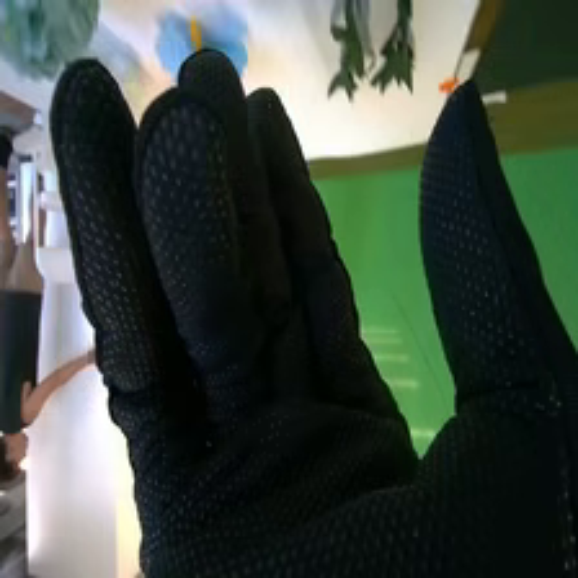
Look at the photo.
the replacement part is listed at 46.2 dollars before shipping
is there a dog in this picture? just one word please no
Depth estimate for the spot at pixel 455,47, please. About 7.2 inches.
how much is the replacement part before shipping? 46.2 dollars
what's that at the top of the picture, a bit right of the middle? it looks like some green leafy sprigs against a pale surface.
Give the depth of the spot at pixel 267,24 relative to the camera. About 6.4 inches.
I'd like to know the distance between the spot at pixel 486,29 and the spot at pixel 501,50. About 0.9 inches.
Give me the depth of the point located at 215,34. About 6.5 inches.
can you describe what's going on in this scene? a hand in a black textured glove is held up close to the camera, covering much of the view. behind it there's a bright green surface, a pale area with leafy greenery and a blurry blue shape, and part of a person off to the left. the whole view looks turned on its side.
